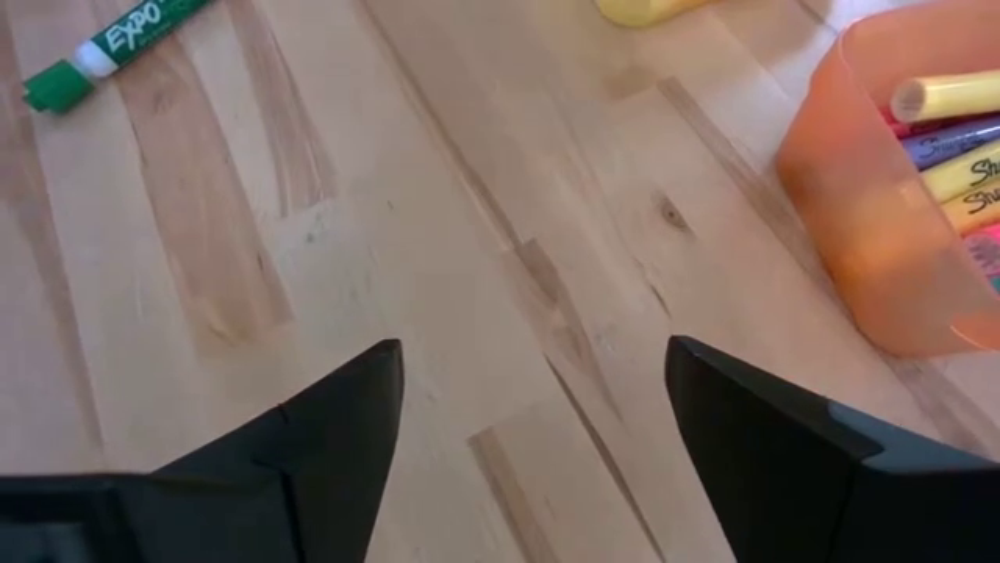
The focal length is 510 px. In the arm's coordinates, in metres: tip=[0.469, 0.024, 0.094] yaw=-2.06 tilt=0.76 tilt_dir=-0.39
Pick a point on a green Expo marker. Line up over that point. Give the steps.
Green Expo marker: pixel (60, 85)
Where the gripper would land: (547, 421)
Error right in the picture ~ -0.241 m
Error up in the picture ~ 0.163 m
Picture right, in the arm's axes = (cos(yaw), sin(yaw)) = (cos(-2.06), sin(-2.06)) = (-0.470, -0.883)
Picture up, in the arm's axes = (-sin(yaw), cos(yaw)) = (0.883, -0.470)
Move = error right * picture right + error up * picture up = -0.241 * (-0.470, -0.883) + 0.163 * (0.883, -0.470) = (0.257, 0.136) m
New position = tip + move = (0.469, 0.024) + (0.257, 0.136) = (0.726, 0.160) m
Distance to move = sqrt(0.257**2 + 0.136**2) = 0.291 m
Lined up before moving (within 0.02 m)? 0.291 >= 0.02, so no
